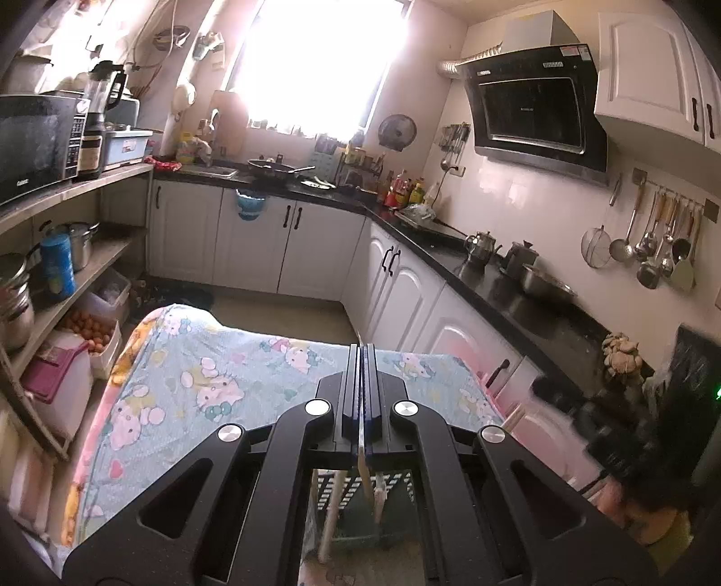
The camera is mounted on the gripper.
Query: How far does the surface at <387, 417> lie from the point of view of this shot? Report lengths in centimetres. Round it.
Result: About 8 cm.
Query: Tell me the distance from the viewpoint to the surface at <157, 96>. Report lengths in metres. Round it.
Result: It's about 1.02 m away.
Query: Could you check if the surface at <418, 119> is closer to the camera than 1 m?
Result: No
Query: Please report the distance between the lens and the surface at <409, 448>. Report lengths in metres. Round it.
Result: That's 0.07 m.
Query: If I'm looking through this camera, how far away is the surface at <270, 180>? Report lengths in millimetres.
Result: Maybe 1365 mm.
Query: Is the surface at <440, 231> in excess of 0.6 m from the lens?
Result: Yes
